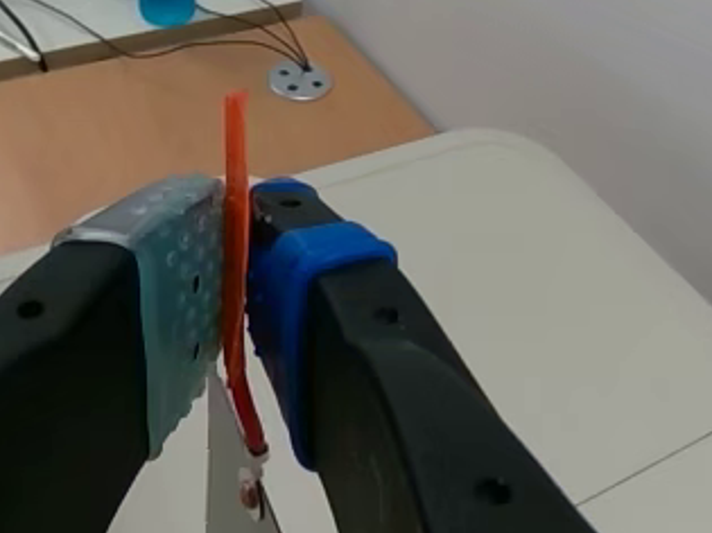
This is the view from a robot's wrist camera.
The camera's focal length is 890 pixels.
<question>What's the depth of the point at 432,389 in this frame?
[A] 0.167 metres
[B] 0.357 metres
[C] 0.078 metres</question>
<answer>C</answer>
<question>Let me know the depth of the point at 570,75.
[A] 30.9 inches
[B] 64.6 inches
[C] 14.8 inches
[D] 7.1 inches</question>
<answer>A</answer>
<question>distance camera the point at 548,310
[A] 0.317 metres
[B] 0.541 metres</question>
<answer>B</answer>
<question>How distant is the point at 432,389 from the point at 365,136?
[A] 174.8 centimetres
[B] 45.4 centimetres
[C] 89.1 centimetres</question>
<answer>C</answer>
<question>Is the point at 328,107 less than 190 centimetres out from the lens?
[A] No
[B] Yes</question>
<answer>B</answer>
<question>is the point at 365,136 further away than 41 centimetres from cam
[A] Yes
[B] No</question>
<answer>A</answer>
